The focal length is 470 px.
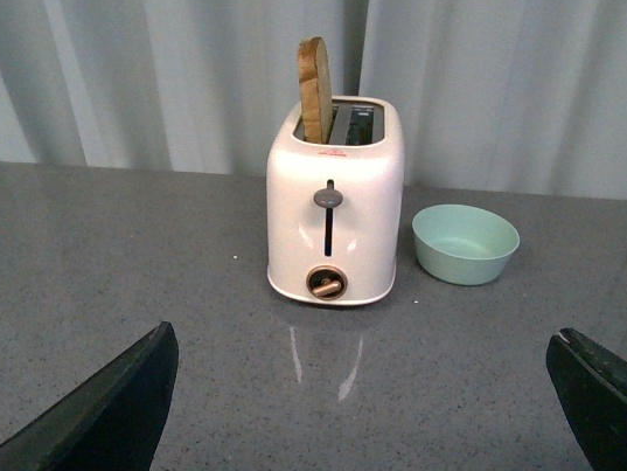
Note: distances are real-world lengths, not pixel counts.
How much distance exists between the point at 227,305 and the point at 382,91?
0.38 meters

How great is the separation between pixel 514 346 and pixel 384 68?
40.3cm

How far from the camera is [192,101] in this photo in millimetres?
698

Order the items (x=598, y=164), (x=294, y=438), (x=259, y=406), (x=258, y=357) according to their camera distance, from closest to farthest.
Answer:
(x=294, y=438) < (x=259, y=406) < (x=258, y=357) < (x=598, y=164)

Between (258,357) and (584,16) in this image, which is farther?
(584,16)

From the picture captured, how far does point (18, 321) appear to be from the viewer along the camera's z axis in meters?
0.46

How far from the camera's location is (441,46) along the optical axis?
0.63 meters

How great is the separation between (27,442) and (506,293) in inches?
19.92

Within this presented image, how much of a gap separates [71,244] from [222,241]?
0.616ft

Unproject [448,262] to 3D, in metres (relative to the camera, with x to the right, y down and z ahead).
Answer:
(0.143, 0.029, 0.492)

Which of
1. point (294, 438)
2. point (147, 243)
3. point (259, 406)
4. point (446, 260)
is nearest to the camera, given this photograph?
point (294, 438)

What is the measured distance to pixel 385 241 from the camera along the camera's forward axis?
1.410ft

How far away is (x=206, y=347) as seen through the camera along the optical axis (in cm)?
42.7

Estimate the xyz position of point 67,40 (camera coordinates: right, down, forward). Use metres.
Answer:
(-0.344, -0.272, 0.652)

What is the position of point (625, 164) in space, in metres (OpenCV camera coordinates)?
(0.464, -0.106, 0.685)

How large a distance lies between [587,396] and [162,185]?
2.370 ft

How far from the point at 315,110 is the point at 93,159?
493 mm

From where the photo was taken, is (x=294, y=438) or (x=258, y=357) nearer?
(x=294, y=438)

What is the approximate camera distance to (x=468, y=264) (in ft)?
1.59

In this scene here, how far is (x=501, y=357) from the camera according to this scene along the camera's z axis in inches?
16.58

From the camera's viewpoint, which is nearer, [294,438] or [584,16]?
[294,438]

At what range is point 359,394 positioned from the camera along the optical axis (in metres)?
0.38

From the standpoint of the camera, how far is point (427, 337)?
1.453ft
